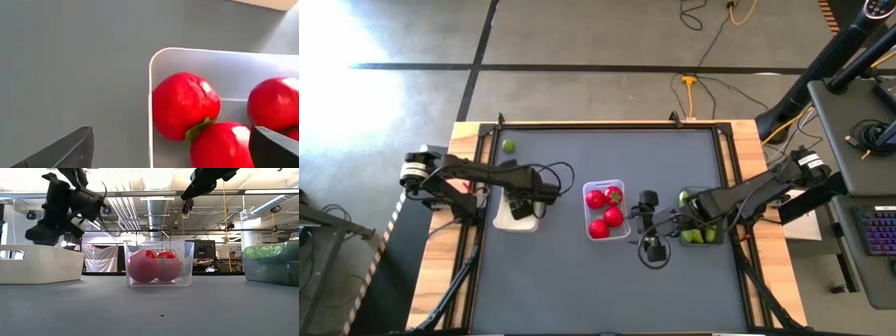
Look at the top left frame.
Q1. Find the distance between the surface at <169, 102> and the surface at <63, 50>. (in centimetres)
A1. 16.3 centimetres

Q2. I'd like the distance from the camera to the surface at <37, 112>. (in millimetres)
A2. 288 millimetres

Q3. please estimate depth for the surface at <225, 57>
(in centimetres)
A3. 26.2 centimetres

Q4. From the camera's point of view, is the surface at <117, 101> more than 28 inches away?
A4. nope

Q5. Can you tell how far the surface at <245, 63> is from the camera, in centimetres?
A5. 27.1 centimetres

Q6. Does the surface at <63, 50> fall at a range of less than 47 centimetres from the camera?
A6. yep

